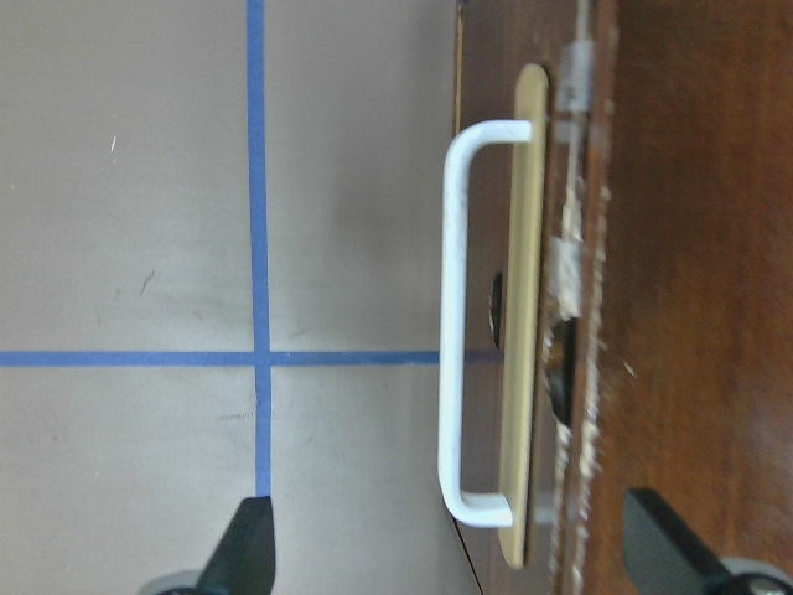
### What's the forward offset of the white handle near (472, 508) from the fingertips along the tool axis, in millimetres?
It's 75 millimetres.

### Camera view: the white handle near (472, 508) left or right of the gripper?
I'm going with right.

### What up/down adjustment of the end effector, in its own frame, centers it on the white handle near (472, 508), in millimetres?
You'd move 38 millimetres down.

